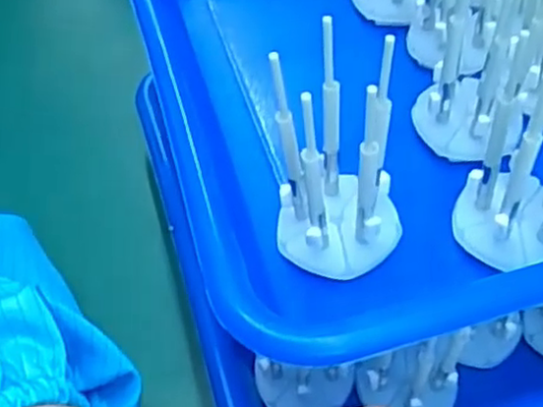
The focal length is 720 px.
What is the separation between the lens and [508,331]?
0.913 ft

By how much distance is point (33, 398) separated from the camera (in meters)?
0.215

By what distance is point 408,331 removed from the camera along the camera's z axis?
0.188 meters

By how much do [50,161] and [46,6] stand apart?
0.554 ft

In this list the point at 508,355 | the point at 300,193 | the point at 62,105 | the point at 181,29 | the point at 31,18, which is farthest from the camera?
the point at 62,105

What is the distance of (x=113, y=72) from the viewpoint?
1.969ft

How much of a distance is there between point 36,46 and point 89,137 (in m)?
0.104

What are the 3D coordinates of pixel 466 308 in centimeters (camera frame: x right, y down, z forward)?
(5.2, 2.8, 19.1)

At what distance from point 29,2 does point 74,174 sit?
0.188m

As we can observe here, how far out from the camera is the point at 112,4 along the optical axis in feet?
1.783

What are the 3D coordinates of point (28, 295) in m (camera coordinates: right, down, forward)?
(-0.078, 0.029, 0.232)

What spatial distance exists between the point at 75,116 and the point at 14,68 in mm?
66

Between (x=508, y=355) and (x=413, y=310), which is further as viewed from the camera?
(x=508, y=355)

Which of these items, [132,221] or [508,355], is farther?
[132,221]

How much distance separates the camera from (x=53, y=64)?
594mm

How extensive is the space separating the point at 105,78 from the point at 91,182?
0.126m

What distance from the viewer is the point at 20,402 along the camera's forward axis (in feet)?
0.694

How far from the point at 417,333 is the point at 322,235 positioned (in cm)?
4.3

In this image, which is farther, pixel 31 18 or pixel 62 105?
pixel 62 105

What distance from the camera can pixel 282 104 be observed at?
0.196 meters

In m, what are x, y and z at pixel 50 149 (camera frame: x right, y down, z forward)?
(-0.201, -0.049, 0.662)

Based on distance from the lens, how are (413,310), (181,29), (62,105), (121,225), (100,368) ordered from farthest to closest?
1. (121,225)
2. (62,105)
3. (181,29)
4. (100,368)
5. (413,310)

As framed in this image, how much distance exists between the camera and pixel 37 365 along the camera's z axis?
8.93 inches
